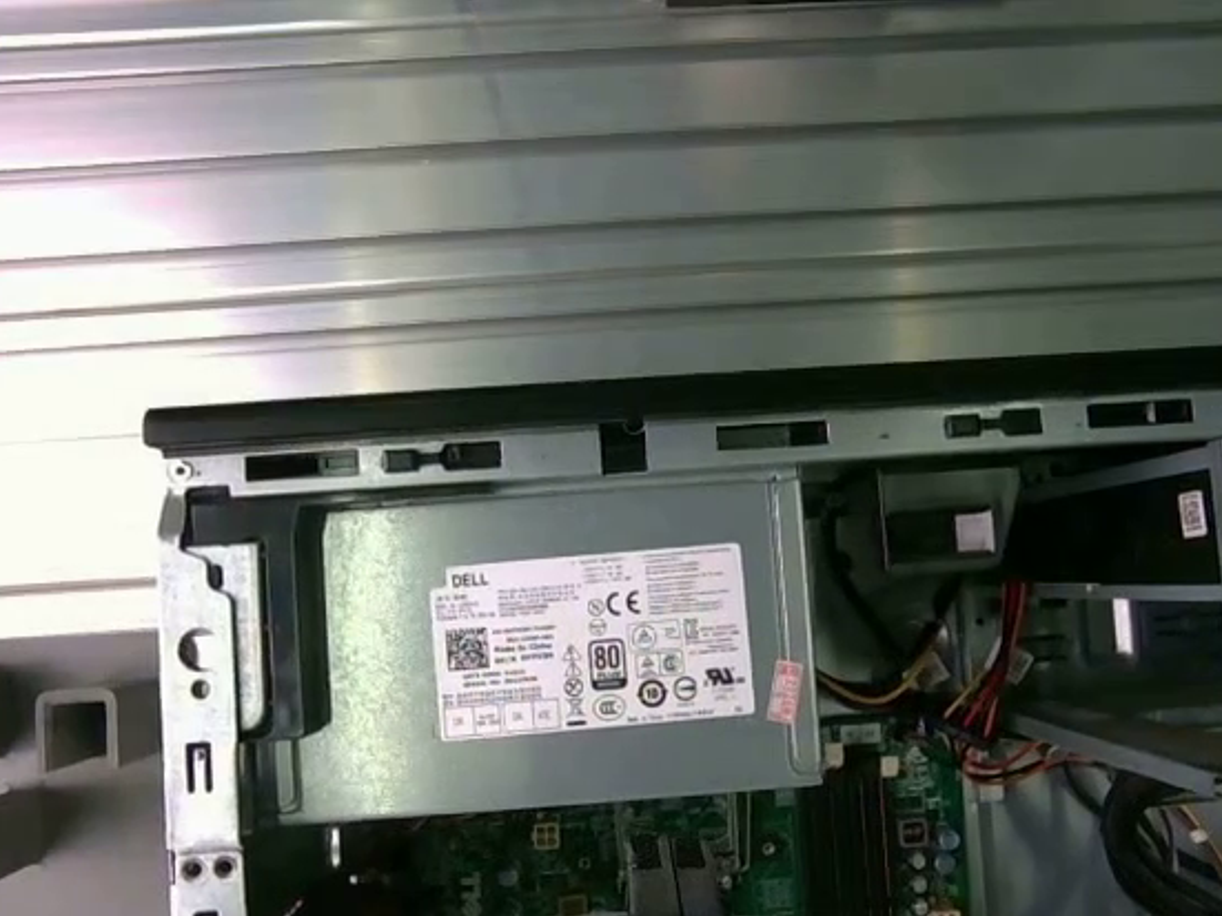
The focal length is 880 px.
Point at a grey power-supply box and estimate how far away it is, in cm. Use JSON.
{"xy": [588, 642], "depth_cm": 21.6}
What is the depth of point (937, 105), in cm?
39.0
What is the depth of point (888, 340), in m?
0.39
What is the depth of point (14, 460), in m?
0.37
